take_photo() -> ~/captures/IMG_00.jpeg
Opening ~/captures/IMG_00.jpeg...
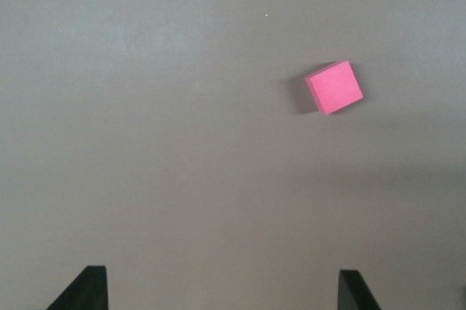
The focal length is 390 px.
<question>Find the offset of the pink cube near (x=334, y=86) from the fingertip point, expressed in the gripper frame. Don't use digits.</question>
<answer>Right thirteen centimetres / up eleven centimetres / forward forty-one centimetres</answer>
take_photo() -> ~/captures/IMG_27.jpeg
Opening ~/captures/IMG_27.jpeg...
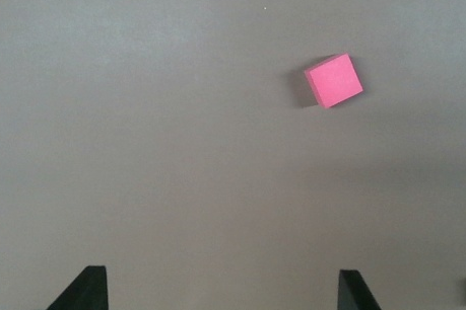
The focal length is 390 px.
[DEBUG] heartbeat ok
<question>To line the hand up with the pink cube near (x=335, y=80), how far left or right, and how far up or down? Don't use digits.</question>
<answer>Right thirteen centimetres / up twelve centimetres</answer>
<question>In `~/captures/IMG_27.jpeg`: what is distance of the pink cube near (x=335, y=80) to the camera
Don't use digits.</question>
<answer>Fifty-six centimetres</answer>
